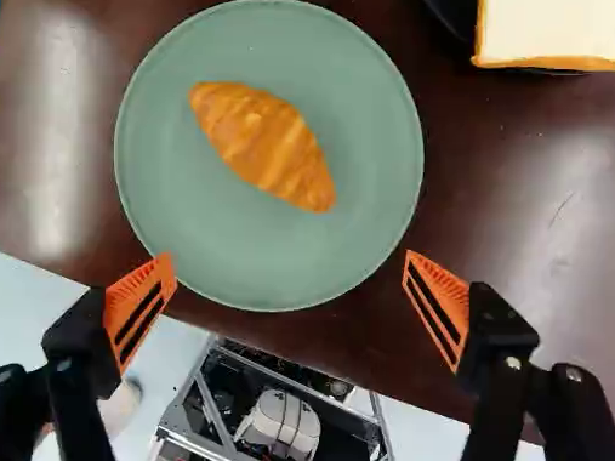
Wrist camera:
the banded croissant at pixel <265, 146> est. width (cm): 6.5
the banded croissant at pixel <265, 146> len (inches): 4.9
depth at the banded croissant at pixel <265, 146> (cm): 21.0
